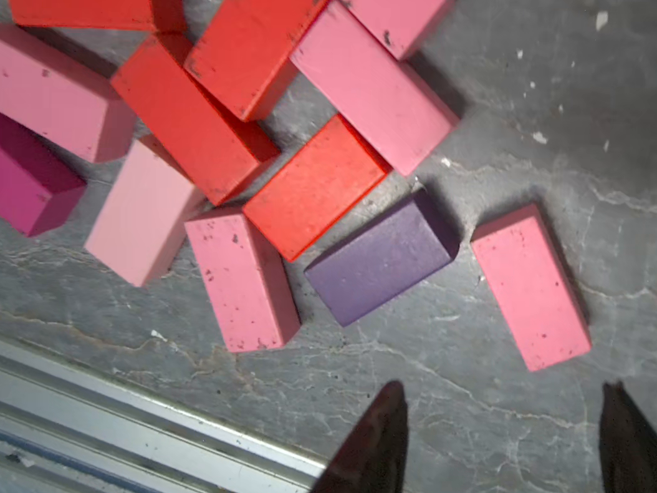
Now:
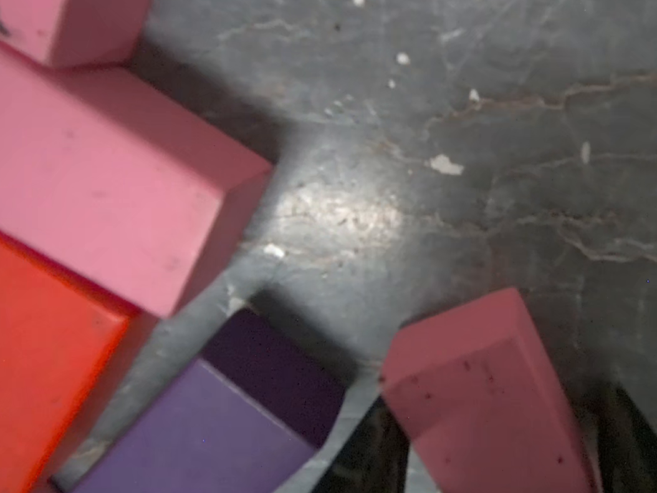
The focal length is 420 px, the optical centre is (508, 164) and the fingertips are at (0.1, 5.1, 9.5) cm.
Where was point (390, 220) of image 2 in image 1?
[507, 159]
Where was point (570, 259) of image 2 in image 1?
[589, 197]
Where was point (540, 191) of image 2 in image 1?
[582, 159]
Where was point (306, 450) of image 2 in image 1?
[444, 258]
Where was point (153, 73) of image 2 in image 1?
[418, 67]
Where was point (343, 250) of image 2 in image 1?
[479, 169]
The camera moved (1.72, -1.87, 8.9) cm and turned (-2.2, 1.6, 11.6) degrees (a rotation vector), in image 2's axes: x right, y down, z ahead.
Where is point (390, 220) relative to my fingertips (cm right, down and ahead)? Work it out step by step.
Same point in image 1: (507, 159)
Lens distortion: small
Corrected for the turn = (507, 159) rotated by (2.2, -1.6, -11.6) degrees = (493, 144)
Disparity in x = 493 - 390 = 103 px
Pixels from centre = 493 - 508 = -15 px
Depth = (focal length * move right - pixels from centre * move ahead) / disparity = (420 * 1.72 - (-15) * 8.9) / 103 = (722.4 - (-133.5)) / 103 = 855.9 / 103 = 8.3 cm
Right of the camera = (x - centre x) * depth / focal length = (390 - 508) * 8.3 / 420 = -2.3 cm
Down from the camera = (y - centre y) * depth / focal length = (220 - 164) * 8.3 / 420 = 1.1 cm
Offset = (right, down, depth) - fingertips = (-2.3, 1.1, 8.3) - (0.1, 5.1, 9.5) = (-2.4, -4.0, -1.2) cm
Between the fingers? no
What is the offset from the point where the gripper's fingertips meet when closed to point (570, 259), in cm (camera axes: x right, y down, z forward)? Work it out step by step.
Same point in image 1: (589, 197)
Lens distortion: small
Corrected for the turn = (589, 197) rotated by (2.2, -1.6, -11.6) degrees = (580, 165)
Disparity in y = 165 - 259 = -94 px
Pixels from centre = 165 - 164 = 1 px
Depth = (focal length * move down - pixels from centre * move ahead) / disparity = (420 * (-1.87) - 1 * 8.9) / (-94) = (-785.4 - 8.9) / (-94) = -794.3 / (-94) = 8.4 cm
Right of the camera = (x - centre x) * depth / focal length = (570 - 508) * 8.4 / 420 = 1.2 cm
Down from the camera = (y - centre y) * depth / focal length = (259 - 164) * 8.4 / 420 = 1.9 cm
Offset = (right, down, depth) - fingertips = (1.2, 1.9, 8.4) - (0.1, 5.1, 9.5) = (1.1, -3.2, -1.1) cm
Between the fingers? no
